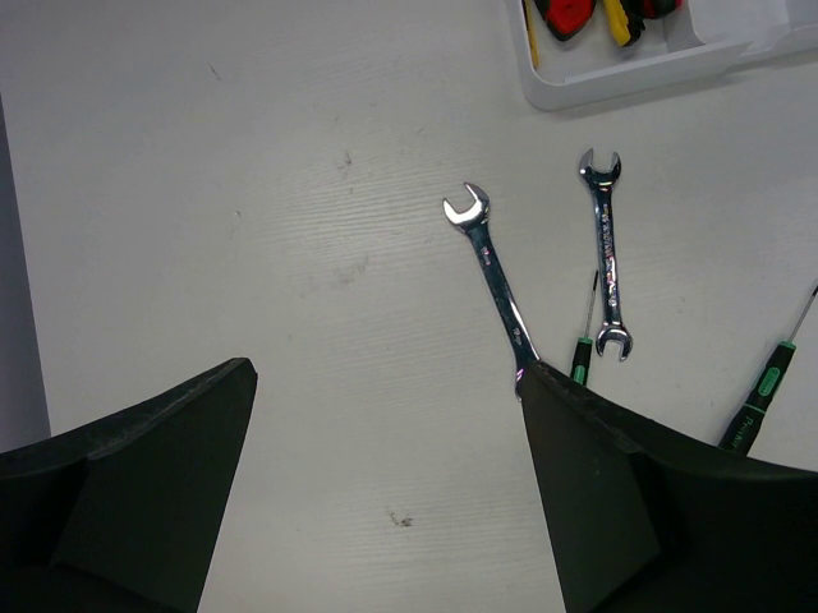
[request] What's the range from the camera to the screwdriver at (745, 427)?
[1] 20.6 centimeters
[2] 33.1 centimeters
[3] 52.9 centimeters
[4] 84.8 centimeters
[reply] 2
[request] How far past the fingertips, in the pointing direction, is the wrench at (601, 181)?
[1] 21.6 centimeters
[2] 40.8 centimeters
[reply] 1
[request] how much do we shift the wrist sideways to center the fingers on the wrench at (601, 181)
[1] left by 14.4 centimeters
[2] right by 14.4 centimeters
[reply] 2
[request] The screwdriver at (745, 427) sits on which side of the fingers, left or right?
[1] left
[2] right
[reply] 2
